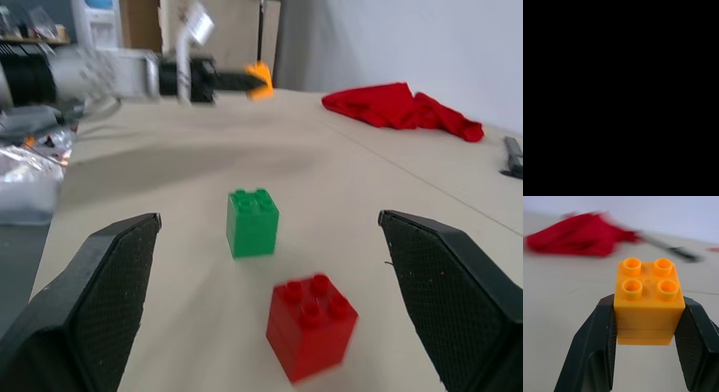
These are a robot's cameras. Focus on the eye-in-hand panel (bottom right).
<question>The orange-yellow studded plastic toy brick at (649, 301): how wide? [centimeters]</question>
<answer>3.1 cm</answer>
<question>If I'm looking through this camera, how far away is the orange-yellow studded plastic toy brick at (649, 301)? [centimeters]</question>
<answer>7.6 cm</answer>
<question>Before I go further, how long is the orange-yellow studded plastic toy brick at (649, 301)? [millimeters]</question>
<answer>47 mm</answer>
